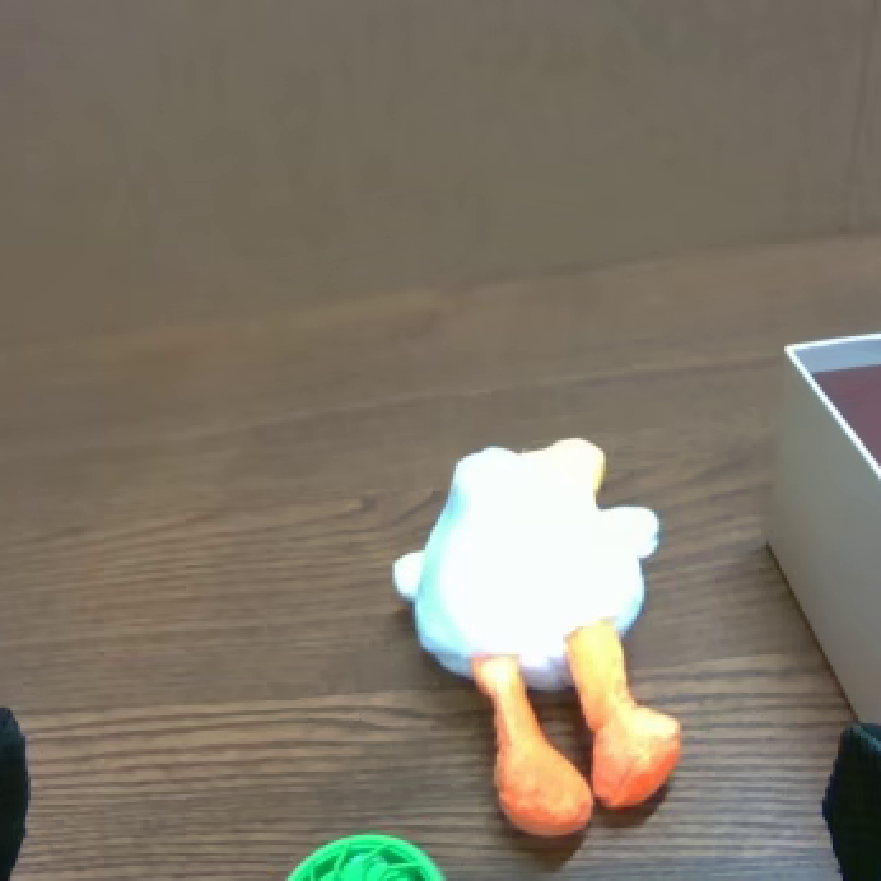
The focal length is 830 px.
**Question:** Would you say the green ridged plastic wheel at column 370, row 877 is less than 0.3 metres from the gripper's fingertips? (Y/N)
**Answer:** Y

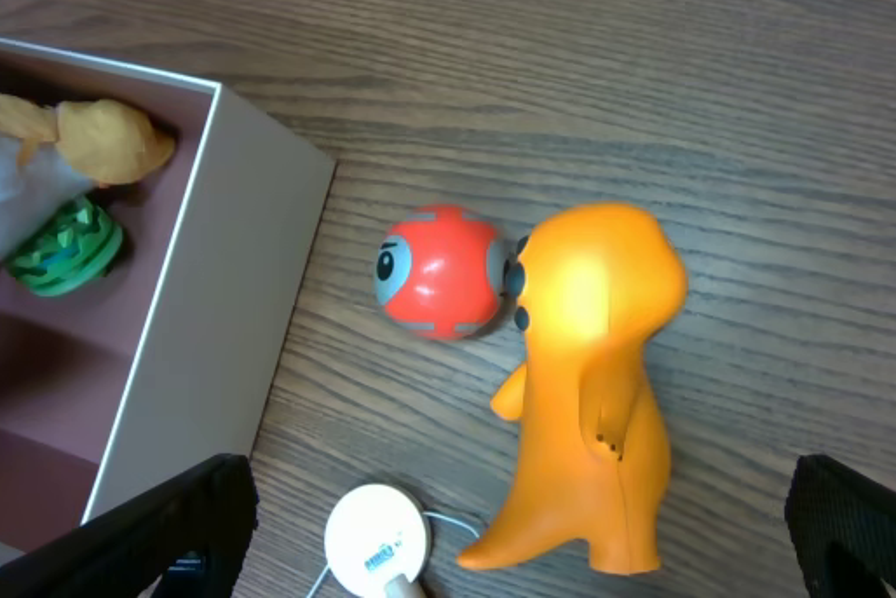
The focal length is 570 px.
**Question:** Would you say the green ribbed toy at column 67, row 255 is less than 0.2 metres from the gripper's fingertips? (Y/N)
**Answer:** N

